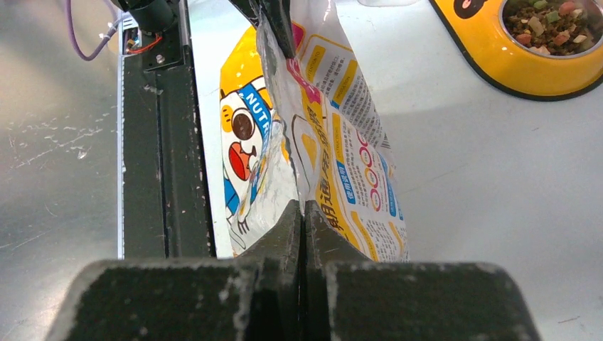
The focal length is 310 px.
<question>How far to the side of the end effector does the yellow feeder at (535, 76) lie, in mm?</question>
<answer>322 mm to the right</answer>
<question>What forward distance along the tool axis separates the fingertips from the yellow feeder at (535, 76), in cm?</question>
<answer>28.7 cm</answer>
